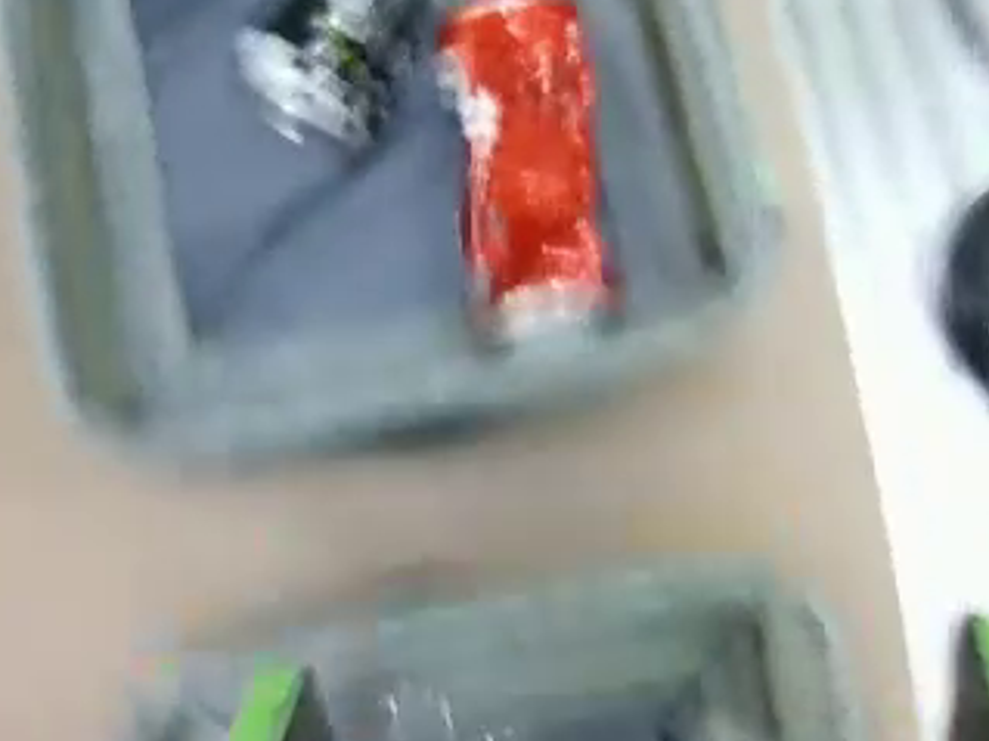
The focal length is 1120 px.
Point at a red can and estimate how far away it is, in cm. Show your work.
Position in the image: (513, 35)
Opposite edges: (468, 161), (594, 145)
Span in the image = √((594 − 468)² + (161 − 145)²) = 127 px
Actual span ≈ 4.2 cm
Depth = focal length × actual span / span in the image = 1120 × 4.2 / 127 = 37.0 cm
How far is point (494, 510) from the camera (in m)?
0.397
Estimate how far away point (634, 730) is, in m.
0.368
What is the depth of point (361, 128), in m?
0.364
